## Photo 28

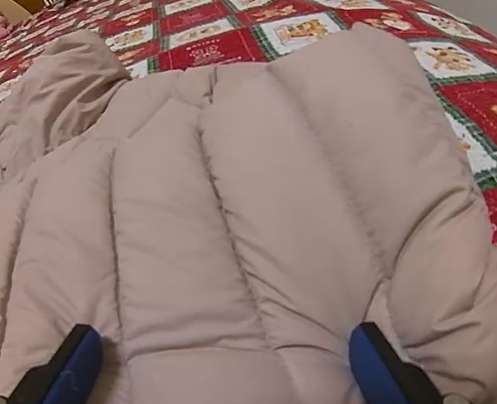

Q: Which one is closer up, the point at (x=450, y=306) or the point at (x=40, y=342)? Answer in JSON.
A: {"answer": "point at (x=450, y=306)"}
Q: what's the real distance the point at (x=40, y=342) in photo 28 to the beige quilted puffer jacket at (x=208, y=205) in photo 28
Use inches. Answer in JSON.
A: {"answer_in": 3.1}
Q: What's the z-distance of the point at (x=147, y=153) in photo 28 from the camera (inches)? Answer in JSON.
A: {"answer_in": 6.3}
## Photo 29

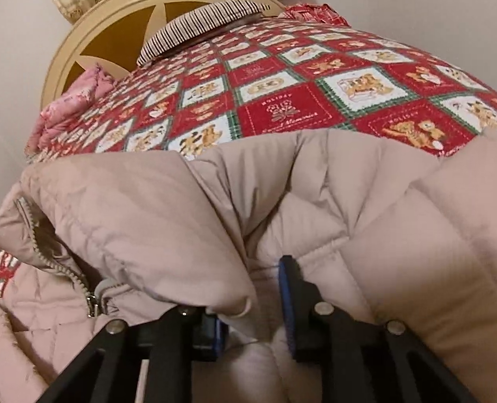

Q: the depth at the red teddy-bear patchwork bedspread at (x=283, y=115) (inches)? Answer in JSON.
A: {"answer_in": 9.0}
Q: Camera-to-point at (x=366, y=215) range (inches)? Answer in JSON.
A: {"answer_in": 4.1}
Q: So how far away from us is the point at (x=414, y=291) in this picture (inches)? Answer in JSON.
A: {"answer_in": 2.5}
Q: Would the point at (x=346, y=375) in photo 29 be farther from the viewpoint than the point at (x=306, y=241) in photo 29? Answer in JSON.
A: {"answer": false}
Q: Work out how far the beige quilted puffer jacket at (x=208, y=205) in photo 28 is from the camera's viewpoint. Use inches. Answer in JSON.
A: {"answer_in": 5.3}
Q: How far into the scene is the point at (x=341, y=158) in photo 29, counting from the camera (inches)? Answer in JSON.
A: {"answer_in": 5.0}
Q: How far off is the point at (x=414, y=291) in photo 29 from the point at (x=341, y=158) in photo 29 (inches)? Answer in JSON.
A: {"answer_in": 3.3}
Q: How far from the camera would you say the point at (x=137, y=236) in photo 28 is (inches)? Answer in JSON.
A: {"answer_in": 5.1}
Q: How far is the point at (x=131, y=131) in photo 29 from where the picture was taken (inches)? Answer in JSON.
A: {"answer_in": 14.7}
